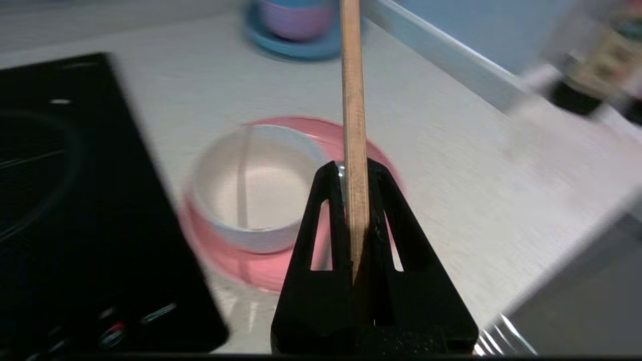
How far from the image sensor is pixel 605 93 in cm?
38.8

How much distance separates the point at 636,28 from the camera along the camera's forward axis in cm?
33.7

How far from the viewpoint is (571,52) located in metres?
0.403

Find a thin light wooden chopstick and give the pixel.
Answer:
[352,100]

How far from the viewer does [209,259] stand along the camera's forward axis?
0.248 metres

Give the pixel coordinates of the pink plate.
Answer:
(261, 266)

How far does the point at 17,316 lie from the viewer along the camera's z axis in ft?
0.702

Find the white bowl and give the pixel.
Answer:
(253, 186)

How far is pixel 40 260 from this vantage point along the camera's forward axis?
23.7 cm

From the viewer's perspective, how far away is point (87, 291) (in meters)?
0.226

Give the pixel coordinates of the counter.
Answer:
[451, 165]

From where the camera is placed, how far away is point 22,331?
0.686ft
